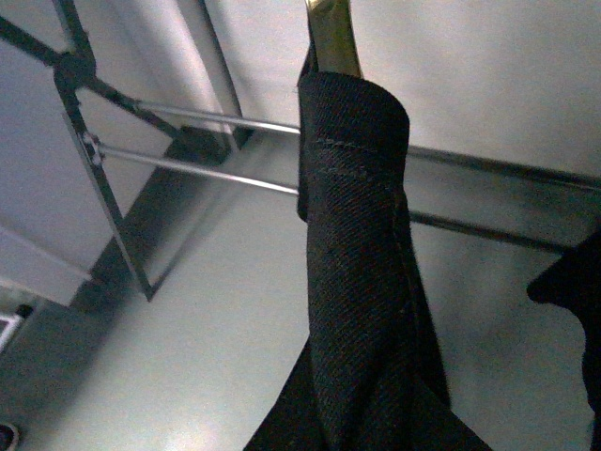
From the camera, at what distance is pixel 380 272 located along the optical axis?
0.068 meters

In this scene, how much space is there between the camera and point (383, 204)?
2.88 inches

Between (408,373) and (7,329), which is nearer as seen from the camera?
(408,373)

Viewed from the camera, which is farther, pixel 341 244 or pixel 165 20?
pixel 165 20

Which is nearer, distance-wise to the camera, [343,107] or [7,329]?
[343,107]

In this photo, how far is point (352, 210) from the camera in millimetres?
72

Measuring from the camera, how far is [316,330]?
0.071 m

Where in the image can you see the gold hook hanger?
[331,33]

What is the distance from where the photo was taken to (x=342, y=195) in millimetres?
74

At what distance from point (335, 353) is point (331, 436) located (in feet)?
0.043

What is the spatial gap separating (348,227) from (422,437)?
36 millimetres

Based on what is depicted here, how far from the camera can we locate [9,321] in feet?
4.412

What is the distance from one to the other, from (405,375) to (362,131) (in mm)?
49

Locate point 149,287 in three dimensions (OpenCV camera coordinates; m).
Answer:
(-0.538, 0.206, 1.327)

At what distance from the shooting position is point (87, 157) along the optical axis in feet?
3.072

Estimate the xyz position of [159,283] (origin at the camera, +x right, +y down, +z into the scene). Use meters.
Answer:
(-0.516, 0.194, 1.359)

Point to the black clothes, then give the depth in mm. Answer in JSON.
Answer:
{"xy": [362, 244], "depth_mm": 69}

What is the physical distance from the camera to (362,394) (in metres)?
0.064

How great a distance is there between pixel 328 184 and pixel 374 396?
4.0 centimetres
